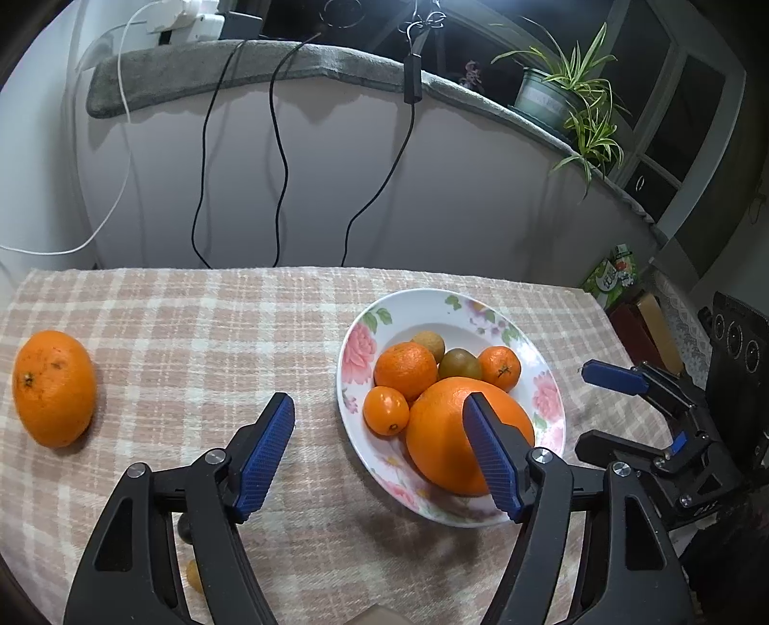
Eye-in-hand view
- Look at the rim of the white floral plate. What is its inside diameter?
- About 6.6 inches.
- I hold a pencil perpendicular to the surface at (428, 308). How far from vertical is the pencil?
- About 32 deg.
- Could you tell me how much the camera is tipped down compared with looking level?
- About 45 deg.
